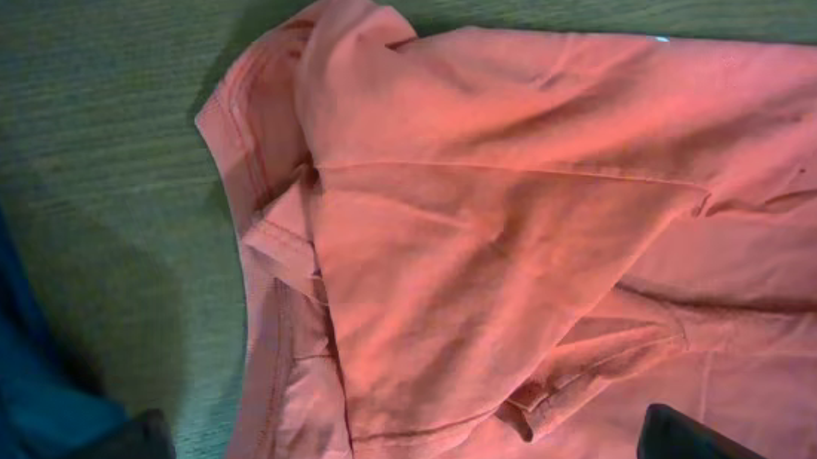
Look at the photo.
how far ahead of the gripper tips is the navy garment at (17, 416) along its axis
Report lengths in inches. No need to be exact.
3 inches
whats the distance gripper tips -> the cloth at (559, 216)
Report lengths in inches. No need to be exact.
7 inches
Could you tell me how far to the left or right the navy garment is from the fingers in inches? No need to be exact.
Left by 7 inches
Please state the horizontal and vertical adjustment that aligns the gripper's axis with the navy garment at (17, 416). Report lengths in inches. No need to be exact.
Left by 7 inches and down by 3 inches
